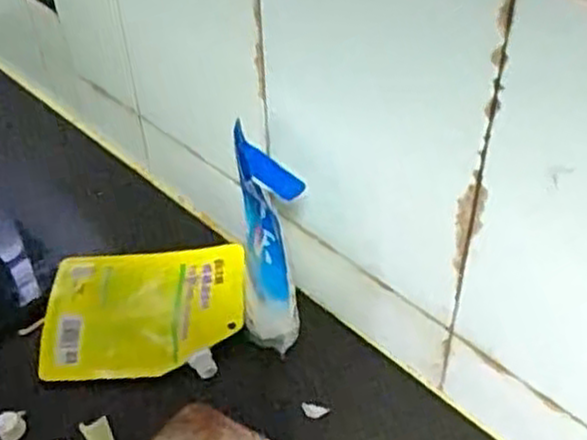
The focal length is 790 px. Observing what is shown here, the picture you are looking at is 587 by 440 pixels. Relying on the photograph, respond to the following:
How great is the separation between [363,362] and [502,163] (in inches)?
9.90

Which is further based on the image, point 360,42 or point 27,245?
point 27,245

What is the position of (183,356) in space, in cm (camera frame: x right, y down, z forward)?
(-9.5, 11.7, 67.4)

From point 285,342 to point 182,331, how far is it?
0.294ft

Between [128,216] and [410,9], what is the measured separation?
0.435 m

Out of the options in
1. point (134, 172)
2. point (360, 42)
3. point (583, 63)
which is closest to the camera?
point (583, 63)

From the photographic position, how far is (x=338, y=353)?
67.3cm

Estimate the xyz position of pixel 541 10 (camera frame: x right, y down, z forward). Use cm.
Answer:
(12.6, -10.6, 40.2)

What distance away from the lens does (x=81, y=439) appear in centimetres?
59.8

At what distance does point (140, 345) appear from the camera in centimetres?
68.9

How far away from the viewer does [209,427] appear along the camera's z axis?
59.9cm

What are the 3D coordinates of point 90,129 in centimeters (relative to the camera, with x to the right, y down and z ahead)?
(-24.0, -10.7, 92.3)

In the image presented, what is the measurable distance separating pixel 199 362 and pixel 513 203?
0.308 meters

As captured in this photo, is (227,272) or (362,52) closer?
(362,52)

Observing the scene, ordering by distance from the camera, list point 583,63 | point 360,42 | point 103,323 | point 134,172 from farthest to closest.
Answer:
point 134,172 > point 103,323 > point 360,42 > point 583,63

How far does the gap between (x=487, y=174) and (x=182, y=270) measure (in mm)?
339

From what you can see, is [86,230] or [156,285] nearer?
[156,285]

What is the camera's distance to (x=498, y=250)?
20.97 inches

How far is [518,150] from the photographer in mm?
469

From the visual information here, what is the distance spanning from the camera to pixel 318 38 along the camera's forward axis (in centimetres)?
63.7

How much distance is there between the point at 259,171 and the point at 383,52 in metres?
0.149

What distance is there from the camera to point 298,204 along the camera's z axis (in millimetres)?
682

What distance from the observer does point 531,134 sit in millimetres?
456
